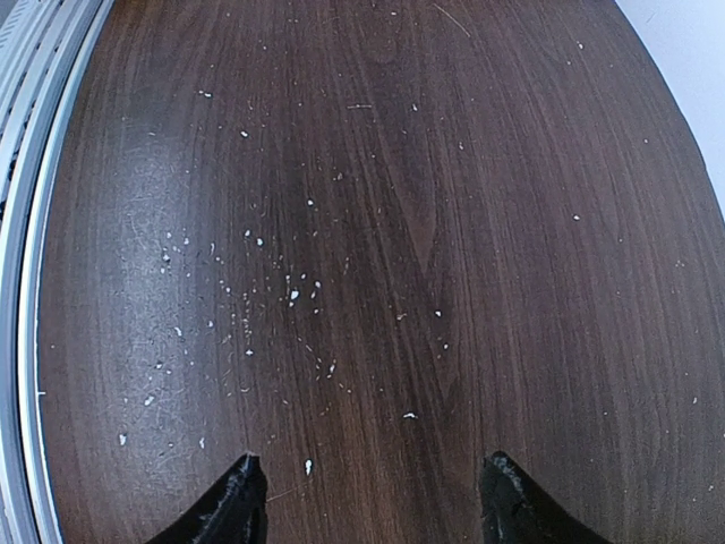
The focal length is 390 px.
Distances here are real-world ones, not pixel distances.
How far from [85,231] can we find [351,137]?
0.660 feet

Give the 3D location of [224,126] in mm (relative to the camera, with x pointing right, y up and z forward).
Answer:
(-103, 103, 251)

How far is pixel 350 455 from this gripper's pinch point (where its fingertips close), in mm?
131

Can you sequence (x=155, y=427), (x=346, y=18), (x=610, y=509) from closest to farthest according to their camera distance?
1. (x=155, y=427)
2. (x=610, y=509)
3. (x=346, y=18)

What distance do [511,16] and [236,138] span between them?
333mm

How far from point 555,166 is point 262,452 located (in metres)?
0.31

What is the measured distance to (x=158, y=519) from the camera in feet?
0.58

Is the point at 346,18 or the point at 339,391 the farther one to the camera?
the point at 346,18

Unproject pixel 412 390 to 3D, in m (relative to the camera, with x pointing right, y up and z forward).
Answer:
(0.027, -0.074, 0.227)

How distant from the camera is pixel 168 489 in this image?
185 mm

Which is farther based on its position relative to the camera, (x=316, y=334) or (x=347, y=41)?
(x=347, y=41)

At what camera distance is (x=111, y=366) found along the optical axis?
0.20 meters

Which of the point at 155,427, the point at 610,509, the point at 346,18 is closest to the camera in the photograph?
the point at 155,427

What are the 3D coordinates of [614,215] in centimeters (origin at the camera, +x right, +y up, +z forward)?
(22.1, 4.8, 29.4)

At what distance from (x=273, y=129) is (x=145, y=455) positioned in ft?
0.76

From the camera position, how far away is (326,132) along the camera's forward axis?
0.26m

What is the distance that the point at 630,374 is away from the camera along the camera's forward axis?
0.26 m

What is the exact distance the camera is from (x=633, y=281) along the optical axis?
0.28 m

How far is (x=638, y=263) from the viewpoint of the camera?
28.6 centimetres

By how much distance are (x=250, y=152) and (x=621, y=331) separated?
0.32 meters

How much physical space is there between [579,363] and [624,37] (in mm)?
478

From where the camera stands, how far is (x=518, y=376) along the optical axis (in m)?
0.24

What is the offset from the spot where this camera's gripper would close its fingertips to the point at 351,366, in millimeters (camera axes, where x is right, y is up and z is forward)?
(-11, -3, 132)

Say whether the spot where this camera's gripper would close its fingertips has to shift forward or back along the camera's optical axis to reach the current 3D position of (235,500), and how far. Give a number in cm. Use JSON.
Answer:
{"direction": "back", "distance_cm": 2.2}

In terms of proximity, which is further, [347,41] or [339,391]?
[347,41]

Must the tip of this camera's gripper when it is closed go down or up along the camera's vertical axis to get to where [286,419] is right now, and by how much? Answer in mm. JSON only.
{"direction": "down", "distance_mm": 33}

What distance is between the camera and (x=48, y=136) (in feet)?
0.73
